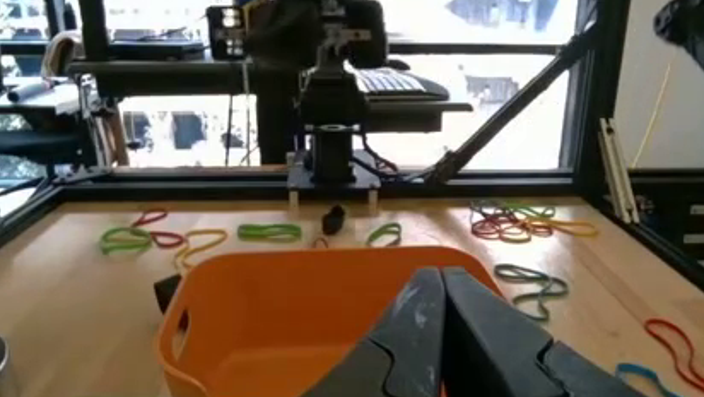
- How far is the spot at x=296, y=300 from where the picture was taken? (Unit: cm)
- Approx. 40.3 cm.
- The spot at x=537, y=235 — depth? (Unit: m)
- Approx. 0.632 m.
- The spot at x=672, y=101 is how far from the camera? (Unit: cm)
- Approx. 235.0 cm.
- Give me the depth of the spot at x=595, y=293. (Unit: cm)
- Approx. 50.1 cm.
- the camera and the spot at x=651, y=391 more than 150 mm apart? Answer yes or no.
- Yes.
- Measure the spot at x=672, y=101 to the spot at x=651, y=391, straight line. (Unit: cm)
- Approx. 238.3 cm.
